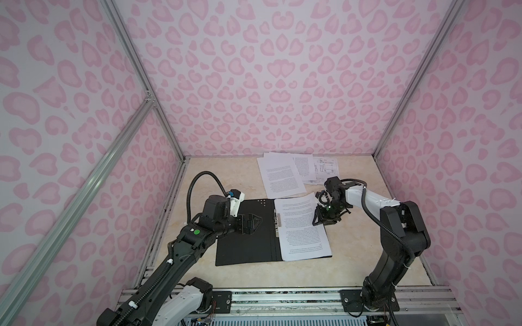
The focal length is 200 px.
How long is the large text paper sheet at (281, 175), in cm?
31.9
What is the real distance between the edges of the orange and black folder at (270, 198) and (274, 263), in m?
0.312
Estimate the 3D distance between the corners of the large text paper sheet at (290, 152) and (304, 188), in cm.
26.6
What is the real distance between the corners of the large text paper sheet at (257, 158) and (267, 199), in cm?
28.4
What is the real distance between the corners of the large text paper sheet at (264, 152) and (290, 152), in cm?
15.8
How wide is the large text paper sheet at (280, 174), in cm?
22.0
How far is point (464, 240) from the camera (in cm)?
72.9
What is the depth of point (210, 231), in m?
0.560
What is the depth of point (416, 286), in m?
0.781
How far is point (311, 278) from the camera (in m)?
0.806
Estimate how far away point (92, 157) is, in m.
0.665
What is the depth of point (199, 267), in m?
0.834
